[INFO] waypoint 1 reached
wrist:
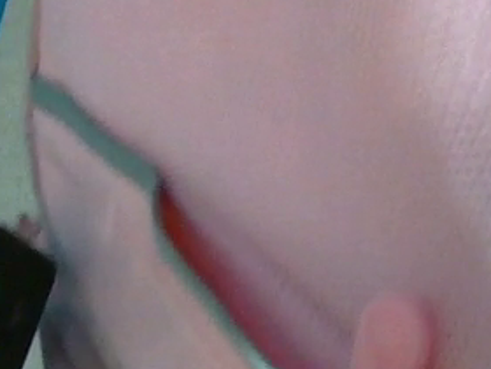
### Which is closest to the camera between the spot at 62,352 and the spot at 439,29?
the spot at 439,29

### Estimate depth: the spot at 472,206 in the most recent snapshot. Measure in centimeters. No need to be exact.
9 cm

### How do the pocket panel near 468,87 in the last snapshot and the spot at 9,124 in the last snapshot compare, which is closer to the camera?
the pocket panel near 468,87 in the last snapshot

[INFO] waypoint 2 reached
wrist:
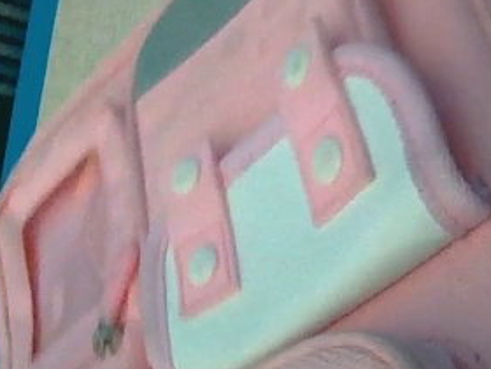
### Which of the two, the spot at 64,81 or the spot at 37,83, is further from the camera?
the spot at 37,83

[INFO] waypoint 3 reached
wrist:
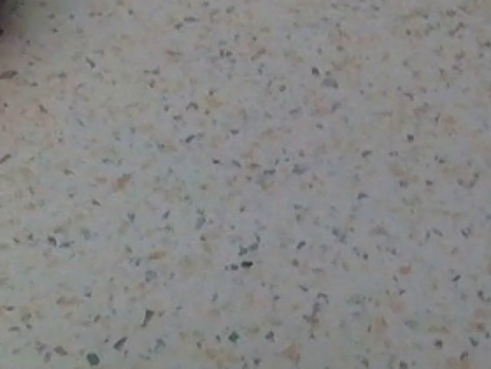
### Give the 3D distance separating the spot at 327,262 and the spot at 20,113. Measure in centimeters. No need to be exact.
10 cm

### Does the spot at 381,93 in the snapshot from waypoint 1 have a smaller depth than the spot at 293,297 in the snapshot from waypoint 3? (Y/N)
Y

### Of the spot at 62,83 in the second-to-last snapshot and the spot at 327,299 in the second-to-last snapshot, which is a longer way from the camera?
the spot at 62,83 in the second-to-last snapshot

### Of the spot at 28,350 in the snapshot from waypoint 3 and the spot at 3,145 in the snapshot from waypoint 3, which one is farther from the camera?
the spot at 3,145 in the snapshot from waypoint 3

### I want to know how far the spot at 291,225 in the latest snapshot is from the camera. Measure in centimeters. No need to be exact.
18 cm

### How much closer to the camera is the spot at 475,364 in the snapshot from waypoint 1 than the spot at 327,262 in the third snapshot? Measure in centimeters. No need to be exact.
9 cm

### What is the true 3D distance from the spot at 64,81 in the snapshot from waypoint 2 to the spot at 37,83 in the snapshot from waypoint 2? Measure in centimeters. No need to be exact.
10 cm

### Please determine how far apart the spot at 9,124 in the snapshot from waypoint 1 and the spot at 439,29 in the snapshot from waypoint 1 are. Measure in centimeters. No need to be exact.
45 cm

